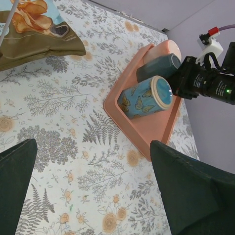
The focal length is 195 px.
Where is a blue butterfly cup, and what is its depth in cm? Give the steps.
Position in the image: (145, 96)
Endpoints: (120, 109), (170, 88)
Apparent size = √((170 − 120)² + (109 − 88)²) = 54 px
Physical size ≈ 12.9 cm
Distance from the camera = focal length × physical size ÷ apparent size = 195 × 12.9 ÷ 54 = 46.6 cm
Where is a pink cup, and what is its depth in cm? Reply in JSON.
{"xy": [169, 49], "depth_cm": 57.2}
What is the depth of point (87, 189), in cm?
41.9
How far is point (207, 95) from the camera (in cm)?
44.1
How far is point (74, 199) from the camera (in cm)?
39.6
